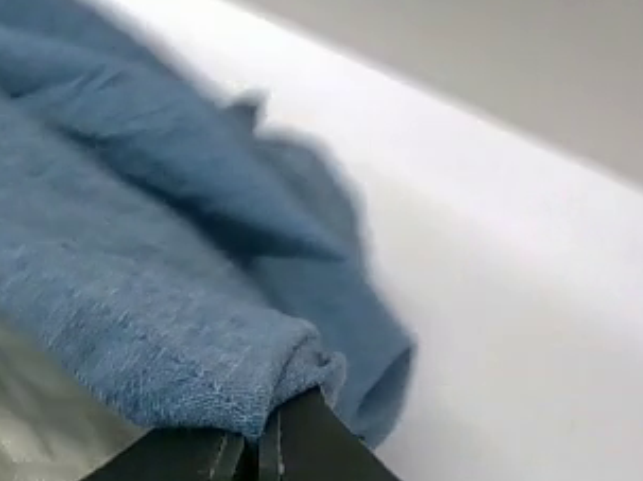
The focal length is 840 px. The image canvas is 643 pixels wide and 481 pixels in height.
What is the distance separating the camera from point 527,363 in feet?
1.886

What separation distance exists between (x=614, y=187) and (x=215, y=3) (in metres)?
0.349

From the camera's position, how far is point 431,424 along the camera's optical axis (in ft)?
1.791

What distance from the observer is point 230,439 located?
0.312 ft

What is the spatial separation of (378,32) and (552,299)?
0.235 meters

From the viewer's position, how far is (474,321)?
0.583m

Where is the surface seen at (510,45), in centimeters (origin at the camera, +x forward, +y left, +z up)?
(57.9, -13.0, 13.5)

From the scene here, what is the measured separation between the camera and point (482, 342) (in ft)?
1.891

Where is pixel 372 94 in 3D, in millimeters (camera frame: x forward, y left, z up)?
(658, -40, 115)

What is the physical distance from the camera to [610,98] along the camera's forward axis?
580mm

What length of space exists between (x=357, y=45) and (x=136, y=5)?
18.0 centimetres

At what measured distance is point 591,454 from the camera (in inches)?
21.73

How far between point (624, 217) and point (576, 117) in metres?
0.091

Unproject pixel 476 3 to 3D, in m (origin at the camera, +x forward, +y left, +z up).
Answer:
(0.559, -0.103, 0.159)

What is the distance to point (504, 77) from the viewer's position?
0.608 metres

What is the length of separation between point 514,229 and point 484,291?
2.28 inches

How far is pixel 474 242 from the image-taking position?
611 mm
